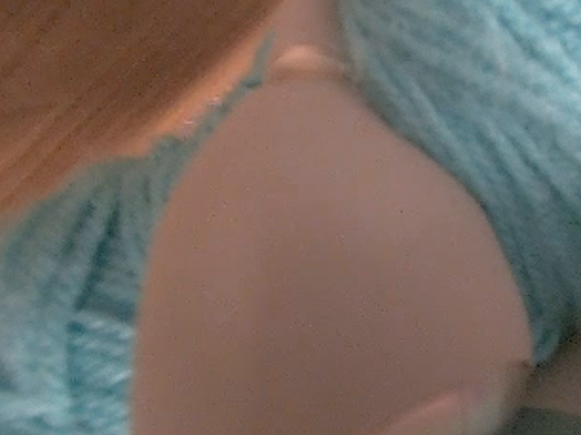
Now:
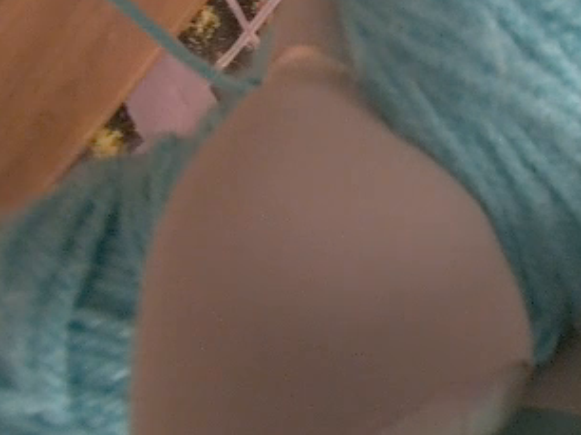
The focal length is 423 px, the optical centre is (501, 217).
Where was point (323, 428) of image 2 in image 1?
moved
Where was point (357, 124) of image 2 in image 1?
moved
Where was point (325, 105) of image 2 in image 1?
moved
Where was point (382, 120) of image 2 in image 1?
moved
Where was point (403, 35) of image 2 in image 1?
moved
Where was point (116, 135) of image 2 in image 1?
hidden
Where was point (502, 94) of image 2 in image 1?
moved
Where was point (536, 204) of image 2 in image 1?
moved
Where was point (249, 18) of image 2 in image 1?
hidden
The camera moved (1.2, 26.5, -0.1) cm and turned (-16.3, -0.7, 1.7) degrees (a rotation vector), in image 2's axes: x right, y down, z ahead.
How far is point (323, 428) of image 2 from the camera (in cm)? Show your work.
In image 1: it moved, so can't triangulate
Estimated depth ≈ 5.5 cm
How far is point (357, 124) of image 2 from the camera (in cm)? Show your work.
In image 1: it moved, so can't triangulate
Estimated depth ≈ 7.2 cm
